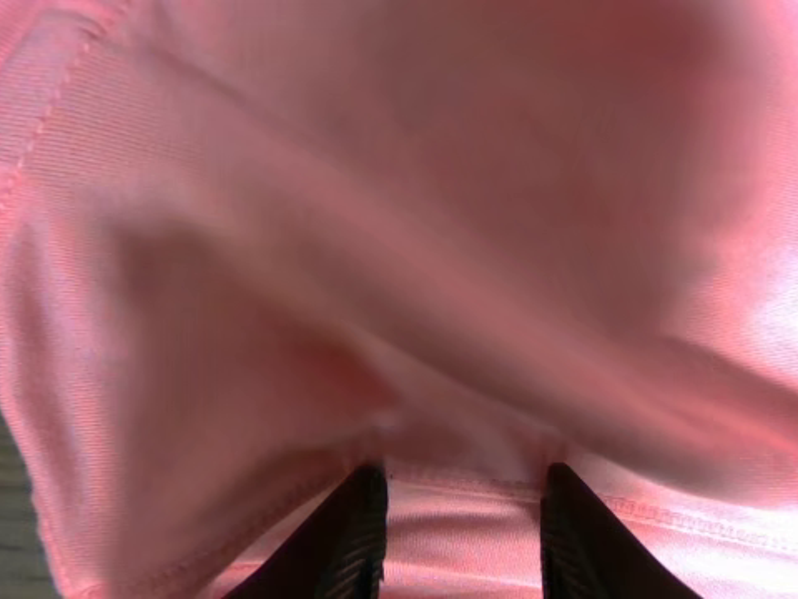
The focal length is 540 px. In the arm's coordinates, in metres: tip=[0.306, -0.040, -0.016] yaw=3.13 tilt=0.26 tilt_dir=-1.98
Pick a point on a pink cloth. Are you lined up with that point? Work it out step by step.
Pink cloth: pixel (474, 240)
Where the gripper would land: (446, 489)
Offset right in the picture ≈ 0.004 m
Offset up in the picture ≈ 0.044 m
Picture right, in the arm's axes = (cos(yaw), sin(yaw)) = (cos(3.13), sin(3.13)) = (-1.000, 0.012)
Picture up, in the arm's axes = (-sin(yaw), cos(yaw)) = (-0.012, -1.000)
Move = offset right · picture right + offset up · picture up = 0.004 · (-1.000, 0.012) + 0.044 · (-0.012, -1.000) = (-0.005, -0.044) m
New position = tip + move = (0.306, -0.040) + (-0.005, -0.044) = (0.301, -0.084) m
Distance to move = √((-0.005)² + (-0.044)²) = 0.044 m
Lined up (within 0.02 m)? 0.044 ≥ 0.02, so no
